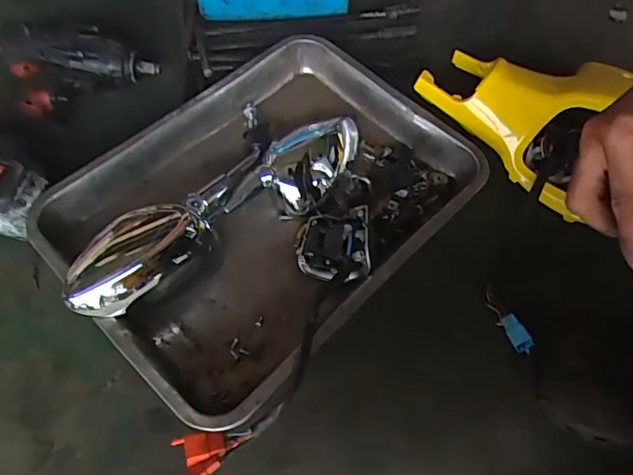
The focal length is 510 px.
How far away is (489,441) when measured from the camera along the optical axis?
1.429 ft

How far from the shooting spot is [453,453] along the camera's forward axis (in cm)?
43.6

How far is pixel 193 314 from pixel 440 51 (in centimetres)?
46.2

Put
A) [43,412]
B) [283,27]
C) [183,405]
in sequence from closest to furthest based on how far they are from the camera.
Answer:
[183,405], [43,412], [283,27]

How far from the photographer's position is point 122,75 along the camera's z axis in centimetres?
59.2

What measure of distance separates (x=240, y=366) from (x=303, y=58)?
14.75 inches

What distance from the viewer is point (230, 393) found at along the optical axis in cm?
44.7

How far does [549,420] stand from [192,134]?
1.479ft

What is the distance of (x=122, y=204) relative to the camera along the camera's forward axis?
0.545 meters

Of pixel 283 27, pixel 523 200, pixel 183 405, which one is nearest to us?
pixel 183 405

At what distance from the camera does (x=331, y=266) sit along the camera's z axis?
494 millimetres

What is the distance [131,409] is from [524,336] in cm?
35.6

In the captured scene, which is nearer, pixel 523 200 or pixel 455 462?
pixel 455 462

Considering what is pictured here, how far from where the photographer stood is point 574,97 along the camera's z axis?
0.528 m

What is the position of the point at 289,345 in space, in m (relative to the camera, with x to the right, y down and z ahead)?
(-0.025, 0.100, 0.472)

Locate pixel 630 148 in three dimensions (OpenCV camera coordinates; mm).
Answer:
(183, -52, 299)

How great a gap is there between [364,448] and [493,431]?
11.1 centimetres

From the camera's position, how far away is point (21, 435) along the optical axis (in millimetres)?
434

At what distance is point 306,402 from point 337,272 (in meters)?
0.122

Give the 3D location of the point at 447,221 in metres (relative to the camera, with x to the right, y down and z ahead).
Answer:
(0.128, -0.015, 0.501)

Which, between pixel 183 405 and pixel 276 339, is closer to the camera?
pixel 183 405

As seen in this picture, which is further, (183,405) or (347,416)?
(347,416)

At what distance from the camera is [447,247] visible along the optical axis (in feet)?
1.636
